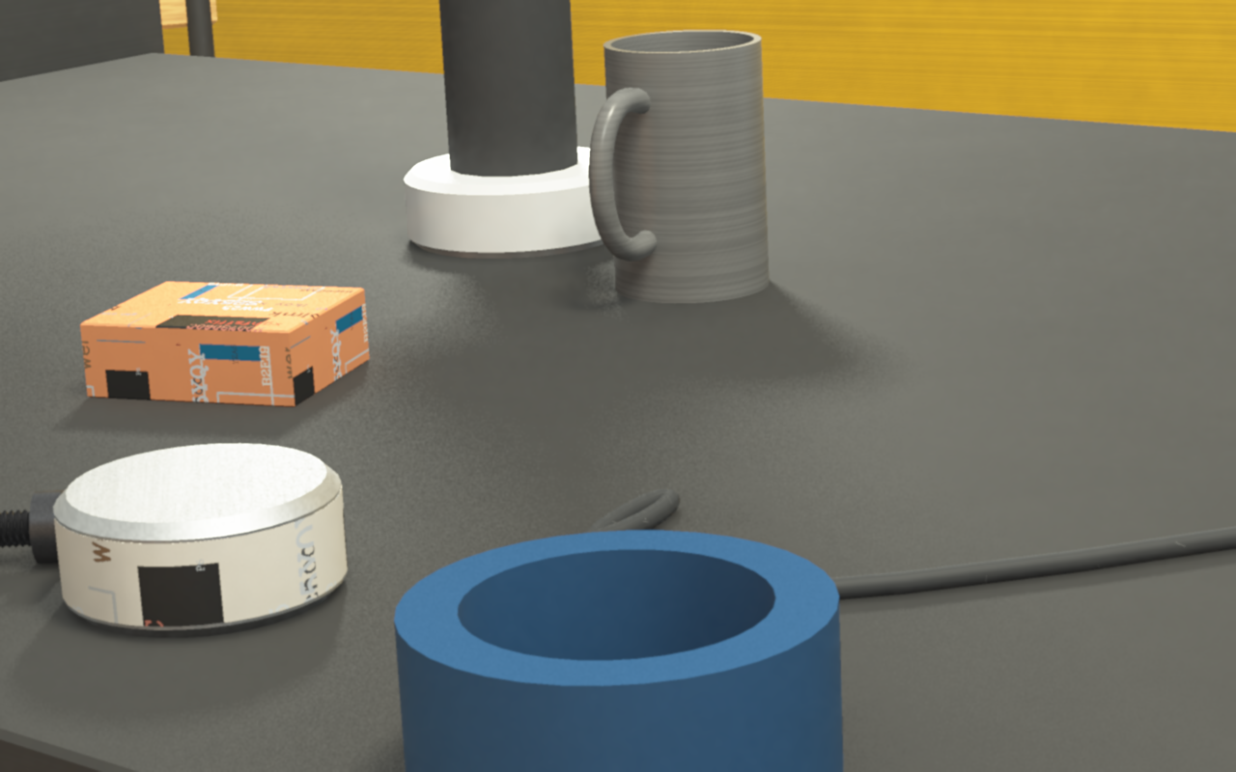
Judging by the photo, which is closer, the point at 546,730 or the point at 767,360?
the point at 546,730

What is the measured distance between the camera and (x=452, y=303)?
1.132m

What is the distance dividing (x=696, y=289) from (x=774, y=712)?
0.535 m

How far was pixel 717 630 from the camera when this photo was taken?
2.151 ft

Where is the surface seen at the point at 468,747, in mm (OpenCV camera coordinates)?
(-34, 82, 590)

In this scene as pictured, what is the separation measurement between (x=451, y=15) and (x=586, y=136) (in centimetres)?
31.2

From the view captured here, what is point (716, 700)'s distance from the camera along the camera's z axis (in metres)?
0.578

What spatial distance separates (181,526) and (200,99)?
101.8 cm

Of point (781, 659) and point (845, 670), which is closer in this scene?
point (781, 659)

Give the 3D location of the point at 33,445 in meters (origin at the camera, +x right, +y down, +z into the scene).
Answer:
(-0.212, 0.022, 0.949)

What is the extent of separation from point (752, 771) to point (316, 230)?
2.459 feet

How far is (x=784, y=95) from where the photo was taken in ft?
13.593

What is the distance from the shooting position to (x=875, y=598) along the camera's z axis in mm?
754

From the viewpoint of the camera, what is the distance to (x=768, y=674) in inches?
23.01

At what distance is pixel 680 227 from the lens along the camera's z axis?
3.621ft

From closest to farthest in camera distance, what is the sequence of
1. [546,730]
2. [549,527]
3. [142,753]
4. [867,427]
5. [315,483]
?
[546,730], [142,753], [315,483], [549,527], [867,427]

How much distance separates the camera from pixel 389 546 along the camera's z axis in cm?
82.0
